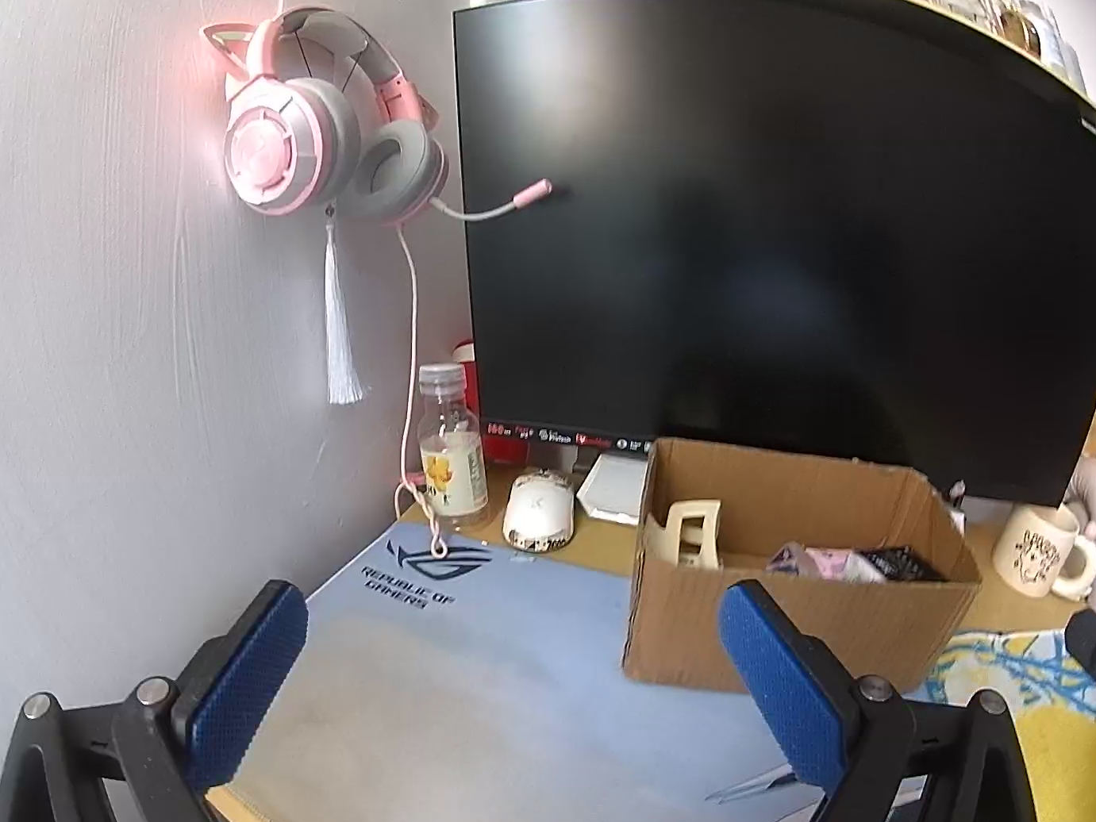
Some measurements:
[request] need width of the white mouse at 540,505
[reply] 60 millimeters
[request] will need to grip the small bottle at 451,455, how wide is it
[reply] 54 millimeters
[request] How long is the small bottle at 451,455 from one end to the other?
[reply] 150 millimeters
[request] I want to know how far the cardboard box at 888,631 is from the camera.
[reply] 203 millimeters
